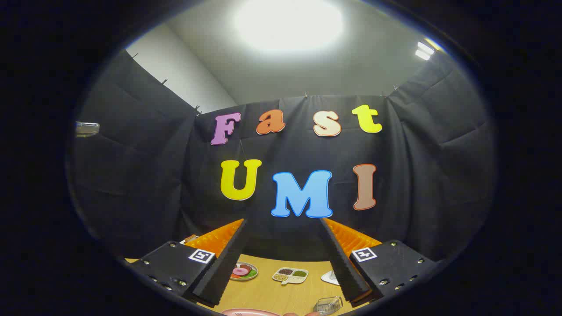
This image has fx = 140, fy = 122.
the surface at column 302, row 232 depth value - 71.5 centimetres
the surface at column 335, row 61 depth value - 127.2 centimetres
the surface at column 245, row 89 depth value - 184.8 centimetres
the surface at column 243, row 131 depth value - 89.4 centimetres
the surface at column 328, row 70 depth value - 144.7 centimetres
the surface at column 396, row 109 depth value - 58.9 centimetres
